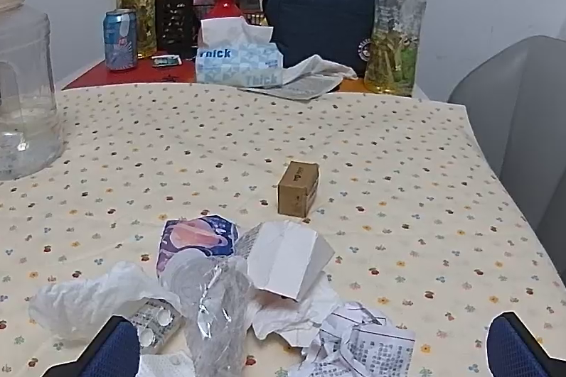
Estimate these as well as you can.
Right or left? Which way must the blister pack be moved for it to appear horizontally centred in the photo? Right
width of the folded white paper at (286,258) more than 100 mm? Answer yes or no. No
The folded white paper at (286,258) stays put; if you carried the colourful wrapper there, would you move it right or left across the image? Right
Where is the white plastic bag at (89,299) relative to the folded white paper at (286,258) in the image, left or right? Left
